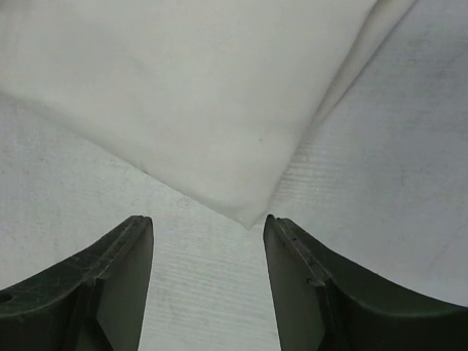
Does the fabric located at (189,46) lie closer than 80 millimeters to the tips of the claw? Reply YES or NO.

NO

